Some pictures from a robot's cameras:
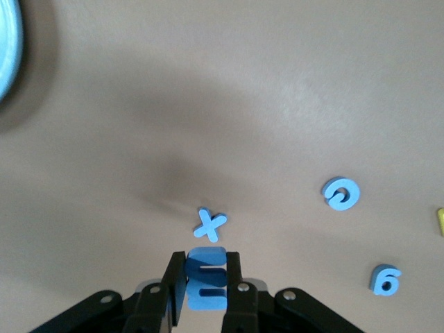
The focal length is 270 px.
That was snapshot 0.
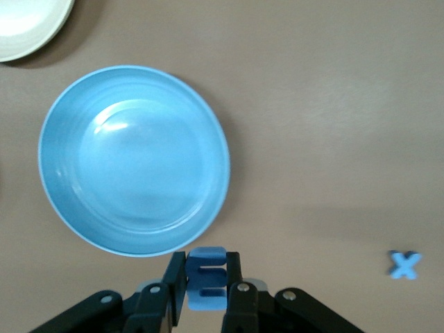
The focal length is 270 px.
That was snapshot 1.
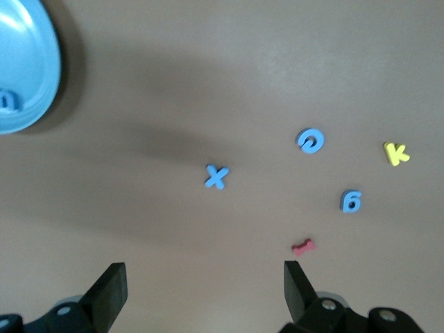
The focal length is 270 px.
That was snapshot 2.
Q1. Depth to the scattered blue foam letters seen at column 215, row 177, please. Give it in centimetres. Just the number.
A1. 36

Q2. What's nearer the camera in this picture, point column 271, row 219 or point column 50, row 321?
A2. point column 50, row 321

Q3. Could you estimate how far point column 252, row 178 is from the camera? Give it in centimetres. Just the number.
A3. 37

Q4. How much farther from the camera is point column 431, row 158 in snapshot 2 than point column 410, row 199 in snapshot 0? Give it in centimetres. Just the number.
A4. 10

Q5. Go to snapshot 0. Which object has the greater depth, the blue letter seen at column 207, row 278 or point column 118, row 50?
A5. point column 118, row 50

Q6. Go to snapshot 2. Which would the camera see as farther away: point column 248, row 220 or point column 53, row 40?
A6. point column 248, row 220

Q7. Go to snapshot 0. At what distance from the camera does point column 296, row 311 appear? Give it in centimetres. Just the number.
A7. 10

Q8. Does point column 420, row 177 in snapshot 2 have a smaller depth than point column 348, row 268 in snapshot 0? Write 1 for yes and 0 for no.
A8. 0

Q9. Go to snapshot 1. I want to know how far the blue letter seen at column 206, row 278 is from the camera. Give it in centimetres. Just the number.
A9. 14

